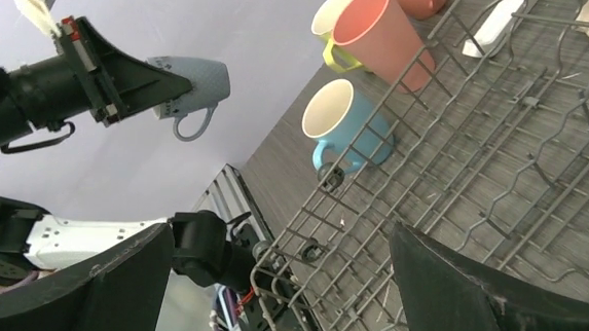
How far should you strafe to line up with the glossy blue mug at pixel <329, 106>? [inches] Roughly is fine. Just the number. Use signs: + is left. -2
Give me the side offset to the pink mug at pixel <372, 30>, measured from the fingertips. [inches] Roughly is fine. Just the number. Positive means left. -4
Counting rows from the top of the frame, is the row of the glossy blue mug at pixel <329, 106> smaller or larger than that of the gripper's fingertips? smaller
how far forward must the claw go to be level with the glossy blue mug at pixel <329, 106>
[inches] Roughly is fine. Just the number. 13
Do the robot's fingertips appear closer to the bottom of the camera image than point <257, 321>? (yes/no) no
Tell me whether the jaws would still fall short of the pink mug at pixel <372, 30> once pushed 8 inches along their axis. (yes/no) yes
